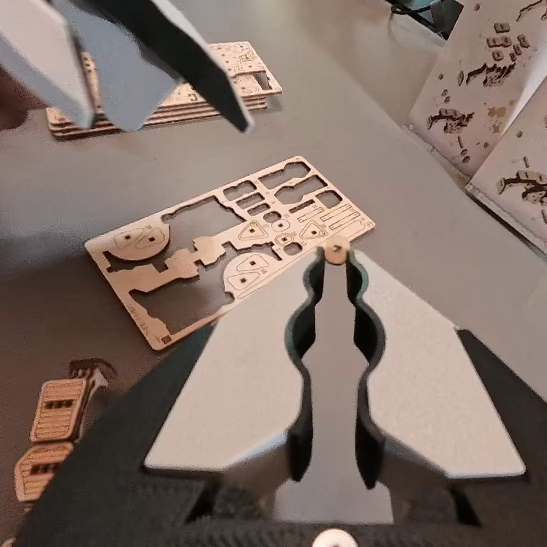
depth from camera for the point at x=262, y=88
I need it in cm. Tell me briefly. About 37.1 cm.
Which is closer to where the photo was taken from, the point at x=237, y=358 or the point at x=305, y=10? Answer in a sentence. The point at x=237, y=358 is in front.
What's the distance to the point at x=261, y=384 from the camera position? I need it in cm. Tell me briefly. Roughly 8.0 cm from the viewpoint.
Please verify whether the lens is less than 62 cm from the point at x=491, y=23. Yes
Depth to the point at x=11, y=473, please. I need it in cm. Tell me briefly. 18.5 cm.
At what distance from the camera does the point at x=131, y=124 appear? I need it in cm. Answer in a sentence. Its depth is about 20.6 cm.
Give the 3D distance separating the point at x=305, y=10 and the point at x=261, y=384. I need it in cm. Tell me briefly. Close to 53.4 cm.
